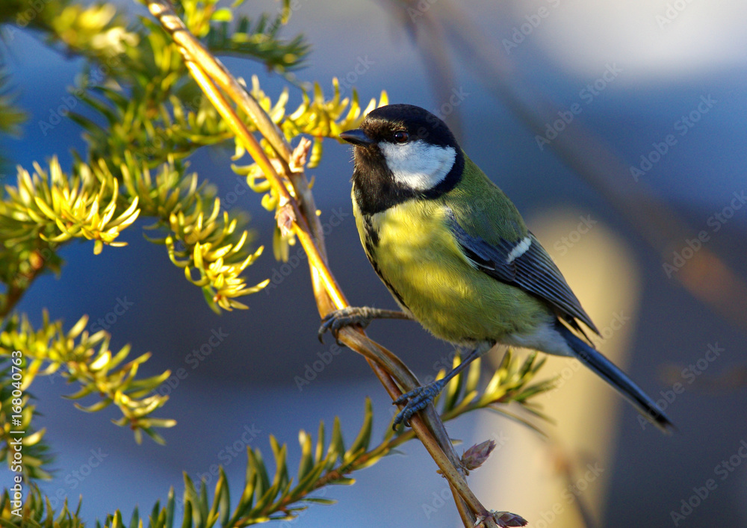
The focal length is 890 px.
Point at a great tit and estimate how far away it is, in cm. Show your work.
Position in the image: (460, 254)
Opposite edges: (349, 131), (666, 430)
Span in the image = sqrt((666 - 349)^2 + (430 - 131)^2) = 436 px
True span: about 12.8 cm
Distance = focal length * true span / span in the image = 890 * 12.8 / 436 = 26.1 cm
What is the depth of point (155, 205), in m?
0.180
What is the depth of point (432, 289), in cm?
25.0
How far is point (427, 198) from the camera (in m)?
0.260
